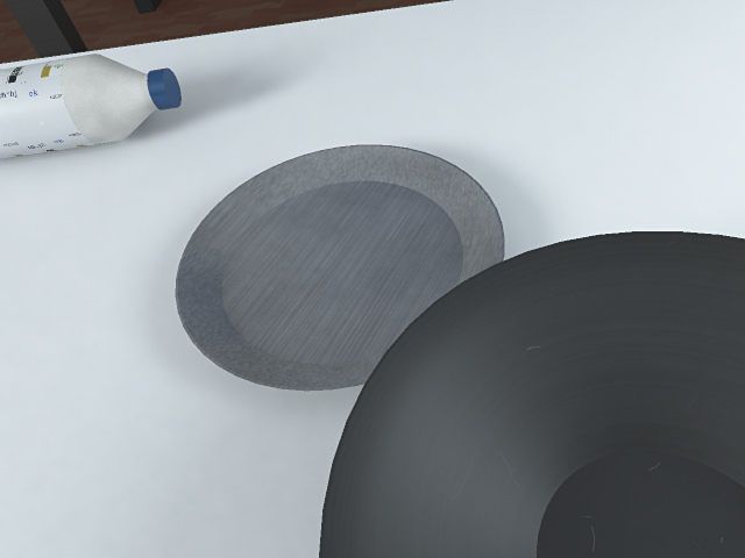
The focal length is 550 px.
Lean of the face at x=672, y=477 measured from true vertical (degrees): 90
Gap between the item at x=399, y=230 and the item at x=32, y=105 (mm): 118
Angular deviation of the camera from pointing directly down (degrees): 42
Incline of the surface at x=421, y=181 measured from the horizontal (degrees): 30
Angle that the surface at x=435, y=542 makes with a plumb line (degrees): 51
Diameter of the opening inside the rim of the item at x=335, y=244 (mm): 184
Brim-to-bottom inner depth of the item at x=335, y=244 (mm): 13
